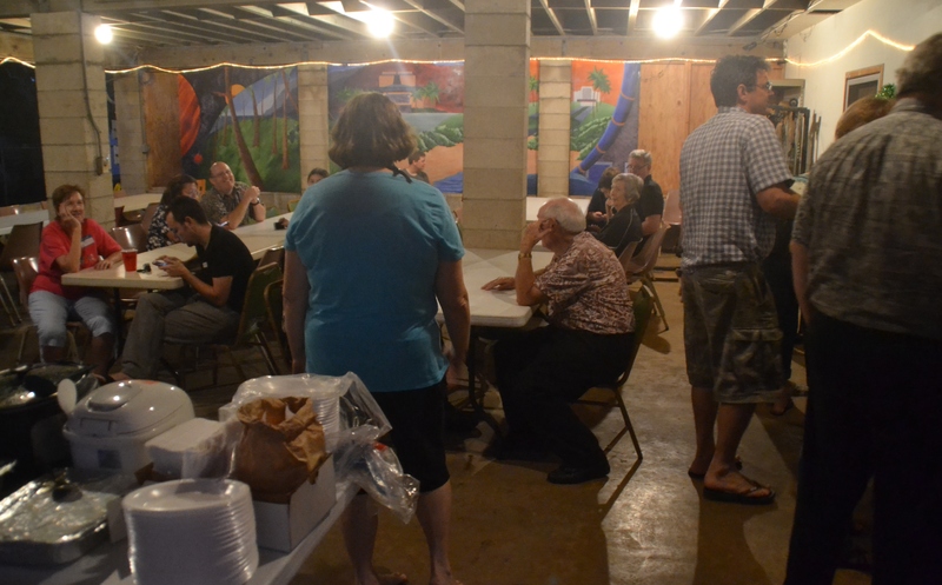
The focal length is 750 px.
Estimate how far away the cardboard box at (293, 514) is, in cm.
128.9
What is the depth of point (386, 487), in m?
1.586
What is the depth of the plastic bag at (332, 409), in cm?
160.2
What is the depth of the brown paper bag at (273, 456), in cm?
129.6
